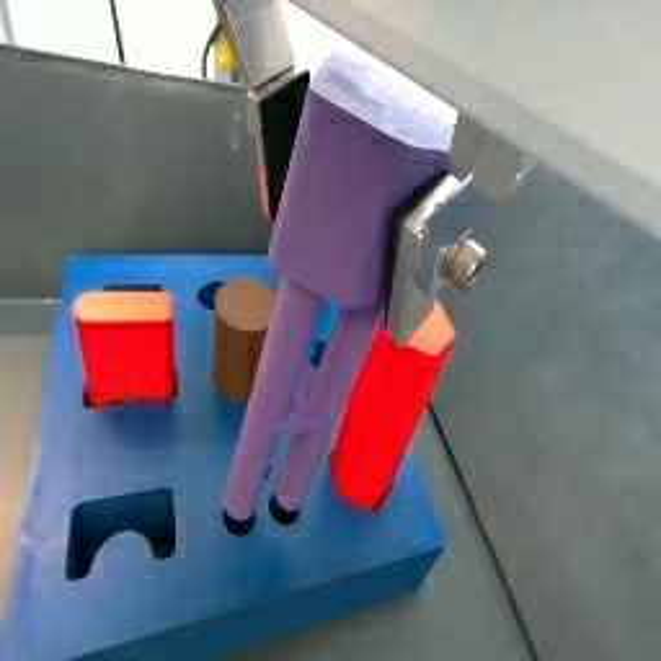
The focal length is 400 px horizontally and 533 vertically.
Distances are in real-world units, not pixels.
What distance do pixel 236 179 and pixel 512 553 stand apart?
12.81 inches

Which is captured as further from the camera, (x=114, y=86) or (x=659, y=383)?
(x=114, y=86)

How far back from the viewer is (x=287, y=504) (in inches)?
8.54

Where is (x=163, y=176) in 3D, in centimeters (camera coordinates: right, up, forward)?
(-13.9, 10.1, 35.1)

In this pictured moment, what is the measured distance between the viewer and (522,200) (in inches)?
15.72

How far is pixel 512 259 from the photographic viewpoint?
38.2 cm

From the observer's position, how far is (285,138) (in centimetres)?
16.4

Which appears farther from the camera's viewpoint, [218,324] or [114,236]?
[114,236]

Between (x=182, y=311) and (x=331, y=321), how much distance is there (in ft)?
0.40

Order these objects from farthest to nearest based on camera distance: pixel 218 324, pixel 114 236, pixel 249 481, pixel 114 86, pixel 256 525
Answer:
pixel 114 236 > pixel 114 86 > pixel 218 324 > pixel 256 525 > pixel 249 481

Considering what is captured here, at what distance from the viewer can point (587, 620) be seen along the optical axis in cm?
25.4

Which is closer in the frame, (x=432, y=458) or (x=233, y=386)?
(x=233, y=386)

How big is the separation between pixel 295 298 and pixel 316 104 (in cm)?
5.3

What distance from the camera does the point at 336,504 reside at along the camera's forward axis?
0.24 m

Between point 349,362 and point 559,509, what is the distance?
0.692 feet

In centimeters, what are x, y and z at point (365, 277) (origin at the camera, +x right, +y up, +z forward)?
(1.4, 1.3, 13.5)

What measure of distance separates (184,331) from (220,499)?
109 mm

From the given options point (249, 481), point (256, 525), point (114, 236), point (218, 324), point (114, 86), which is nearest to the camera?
point (249, 481)

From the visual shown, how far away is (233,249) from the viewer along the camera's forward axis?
398mm

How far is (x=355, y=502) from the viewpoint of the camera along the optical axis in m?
0.25

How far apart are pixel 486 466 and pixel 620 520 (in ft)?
0.30

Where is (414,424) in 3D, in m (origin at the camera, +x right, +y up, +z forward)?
(0.049, -0.038, 0.216)

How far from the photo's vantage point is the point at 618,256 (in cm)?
32.5
